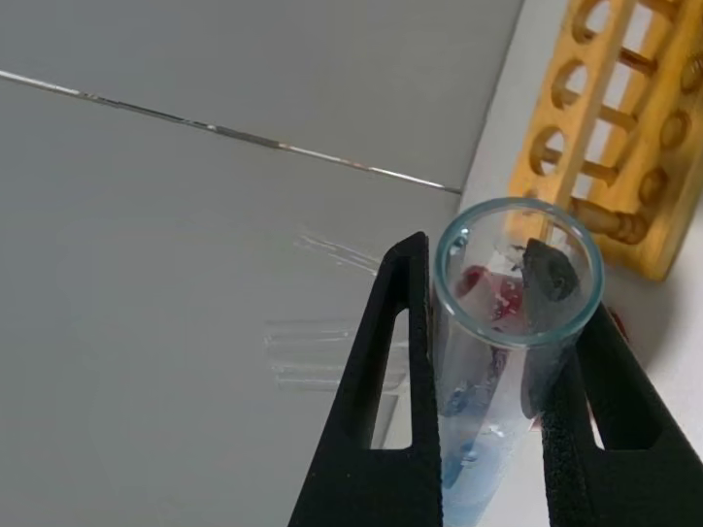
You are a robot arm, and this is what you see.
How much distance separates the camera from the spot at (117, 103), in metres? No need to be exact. The depth is 0.40 metres.
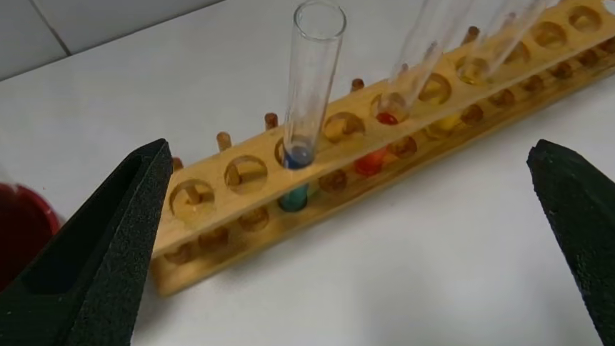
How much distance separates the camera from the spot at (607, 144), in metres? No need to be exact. The depth is 0.36 metres.
